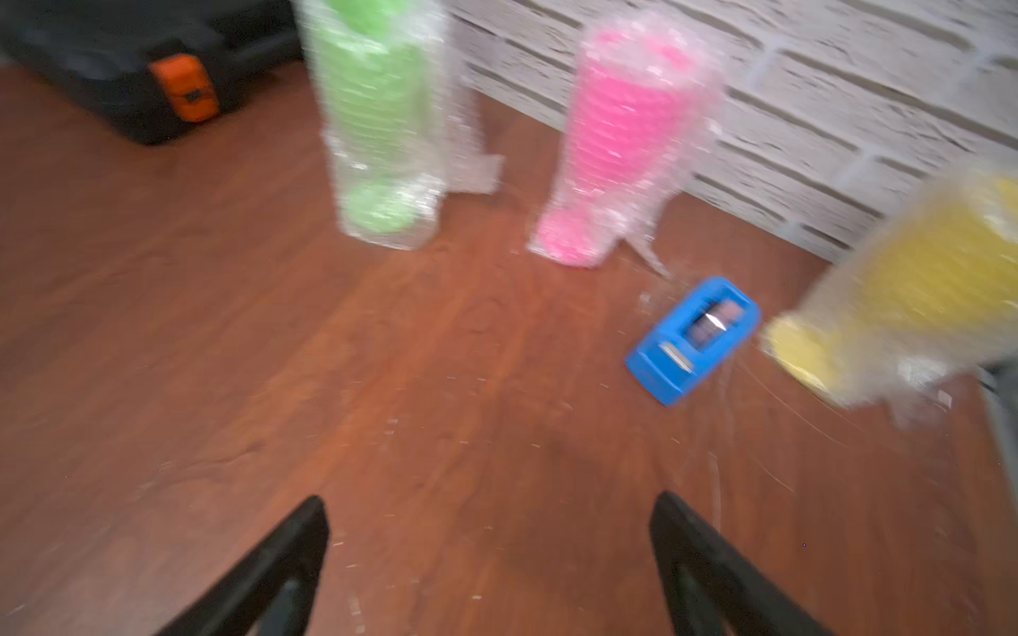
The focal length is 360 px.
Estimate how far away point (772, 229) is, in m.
0.468
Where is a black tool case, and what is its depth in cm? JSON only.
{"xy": [154, 62], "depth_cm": 34.1}
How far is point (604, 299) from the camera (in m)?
0.348
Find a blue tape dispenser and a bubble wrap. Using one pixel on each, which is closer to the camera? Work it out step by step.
Blue tape dispenser: at (716, 319), depth: about 29.2 cm
Bubble wrap: at (648, 91), depth: about 22.8 cm
Depths: 22.8 < 29.2
Closer to the camera: bubble wrap
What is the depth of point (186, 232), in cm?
31.5
